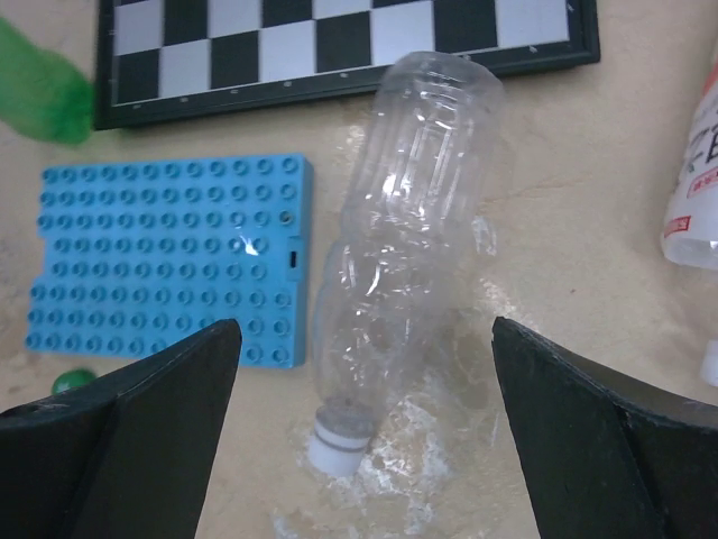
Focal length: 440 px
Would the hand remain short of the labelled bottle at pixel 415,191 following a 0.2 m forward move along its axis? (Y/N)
N
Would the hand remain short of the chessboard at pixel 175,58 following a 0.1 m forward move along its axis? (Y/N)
Y
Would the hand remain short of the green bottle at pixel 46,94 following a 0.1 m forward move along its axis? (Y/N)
Y
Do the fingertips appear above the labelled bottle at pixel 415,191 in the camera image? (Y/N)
N.
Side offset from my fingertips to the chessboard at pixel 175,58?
It comes to 0.124 m left.
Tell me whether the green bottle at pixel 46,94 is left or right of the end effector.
I'd say left.
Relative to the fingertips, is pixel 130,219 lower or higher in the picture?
In the picture, pixel 130,219 appears higher than the fingertips.
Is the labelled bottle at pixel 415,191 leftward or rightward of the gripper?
Right, judging by the image.
